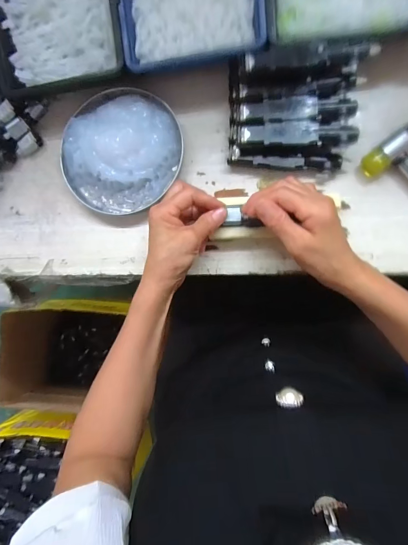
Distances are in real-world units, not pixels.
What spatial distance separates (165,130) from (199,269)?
165mm

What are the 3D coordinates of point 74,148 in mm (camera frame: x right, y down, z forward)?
(-152, -145, 378)

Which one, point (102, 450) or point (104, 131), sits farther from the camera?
point (104, 131)

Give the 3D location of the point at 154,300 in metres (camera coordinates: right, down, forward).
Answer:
(-0.048, 0.027, 0.311)

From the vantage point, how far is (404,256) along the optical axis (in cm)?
34.7

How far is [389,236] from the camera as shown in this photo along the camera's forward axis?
350mm

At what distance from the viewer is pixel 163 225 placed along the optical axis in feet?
1.01

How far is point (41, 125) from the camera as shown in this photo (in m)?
0.40

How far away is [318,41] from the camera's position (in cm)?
31.0

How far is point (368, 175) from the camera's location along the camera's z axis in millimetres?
351

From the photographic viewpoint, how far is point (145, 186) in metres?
0.38

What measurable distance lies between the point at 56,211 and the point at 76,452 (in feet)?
0.89

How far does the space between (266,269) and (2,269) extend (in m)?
0.33

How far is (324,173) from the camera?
13.73 inches

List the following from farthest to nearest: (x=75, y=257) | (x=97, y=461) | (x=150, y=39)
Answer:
(x=75, y=257)
(x=150, y=39)
(x=97, y=461)

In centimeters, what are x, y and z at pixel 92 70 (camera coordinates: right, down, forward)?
(-12.6, -22.8, 36.4)

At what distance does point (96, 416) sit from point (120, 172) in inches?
10.36

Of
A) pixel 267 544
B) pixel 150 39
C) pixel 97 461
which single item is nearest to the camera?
pixel 267 544

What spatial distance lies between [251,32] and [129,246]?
0.839ft

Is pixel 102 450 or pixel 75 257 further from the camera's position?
pixel 75 257

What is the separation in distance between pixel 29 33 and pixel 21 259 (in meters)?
0.26

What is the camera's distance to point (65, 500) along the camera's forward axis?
0.774 ft

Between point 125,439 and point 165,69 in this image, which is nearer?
point 125,439
